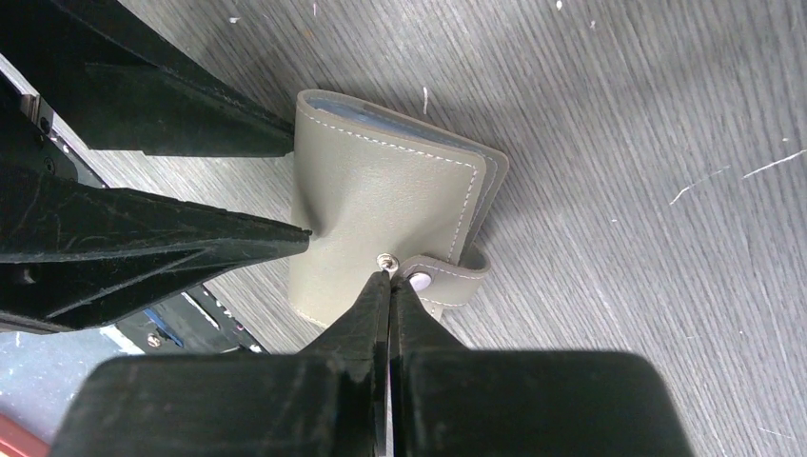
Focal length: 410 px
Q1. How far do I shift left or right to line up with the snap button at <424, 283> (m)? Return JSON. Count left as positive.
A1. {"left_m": -0.012}

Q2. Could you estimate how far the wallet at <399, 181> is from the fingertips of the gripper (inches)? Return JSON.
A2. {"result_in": 1.5}

